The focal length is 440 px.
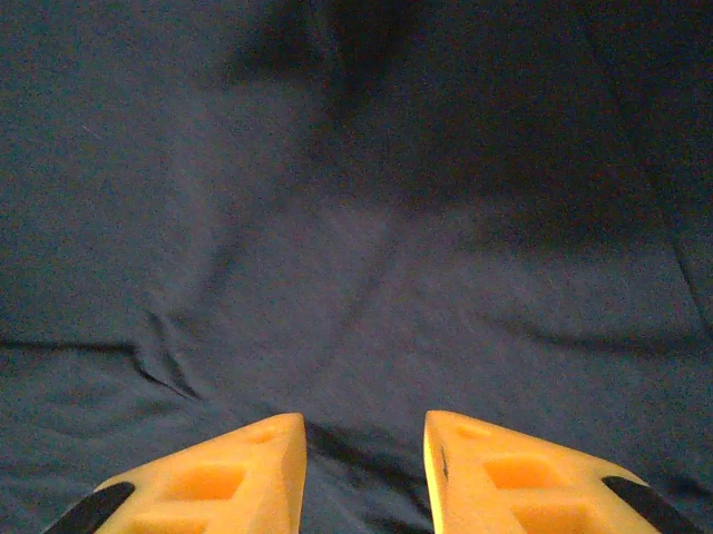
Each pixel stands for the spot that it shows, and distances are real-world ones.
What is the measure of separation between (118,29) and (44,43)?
1.56 inches

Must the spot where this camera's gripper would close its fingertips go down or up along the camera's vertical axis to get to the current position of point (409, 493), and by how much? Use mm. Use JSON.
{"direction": "down", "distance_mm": 54}

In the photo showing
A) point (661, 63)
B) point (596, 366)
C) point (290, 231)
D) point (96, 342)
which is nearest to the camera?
point (661, 63)

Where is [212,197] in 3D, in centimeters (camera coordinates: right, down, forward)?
(-5.7, -2.7, 16.9)

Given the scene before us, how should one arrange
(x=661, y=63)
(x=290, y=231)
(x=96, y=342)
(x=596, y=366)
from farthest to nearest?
(x=96, y=342) > (x=290, y=231) > (x=596, y=366) > (x=661, y=63)

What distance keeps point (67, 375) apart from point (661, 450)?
0.26 m

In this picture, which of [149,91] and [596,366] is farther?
[149,91]

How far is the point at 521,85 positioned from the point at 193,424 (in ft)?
0.63

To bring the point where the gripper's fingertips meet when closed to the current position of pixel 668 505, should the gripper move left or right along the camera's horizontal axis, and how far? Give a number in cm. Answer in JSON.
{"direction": "right", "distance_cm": 3.9}

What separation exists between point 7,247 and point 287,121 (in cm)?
16.9

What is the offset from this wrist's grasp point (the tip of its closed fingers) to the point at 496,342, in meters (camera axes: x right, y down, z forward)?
(0.045, -0.010, 0.053)

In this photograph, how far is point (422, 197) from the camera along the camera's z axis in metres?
0.14

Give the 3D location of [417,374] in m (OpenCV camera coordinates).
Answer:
(0.021, 0.039, 0.158)

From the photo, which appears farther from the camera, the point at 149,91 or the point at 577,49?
the point at 149,91

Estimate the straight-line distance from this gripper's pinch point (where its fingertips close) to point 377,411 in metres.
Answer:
0.08

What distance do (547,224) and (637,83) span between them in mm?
44

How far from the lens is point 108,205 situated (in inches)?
7.33

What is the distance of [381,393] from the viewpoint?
0.541 ft

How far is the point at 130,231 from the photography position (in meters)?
0.19

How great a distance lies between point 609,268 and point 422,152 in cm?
6.7

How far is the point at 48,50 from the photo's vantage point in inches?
6.92

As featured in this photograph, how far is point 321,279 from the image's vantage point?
16.2 cm

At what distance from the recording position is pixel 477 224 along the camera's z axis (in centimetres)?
13.9

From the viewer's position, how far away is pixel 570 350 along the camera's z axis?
139 millimetres

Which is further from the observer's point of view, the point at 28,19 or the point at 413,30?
the point at 28,19

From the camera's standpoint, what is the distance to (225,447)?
74mm

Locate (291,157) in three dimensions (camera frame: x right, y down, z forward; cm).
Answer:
(-2.4, -3.9, 15.4)
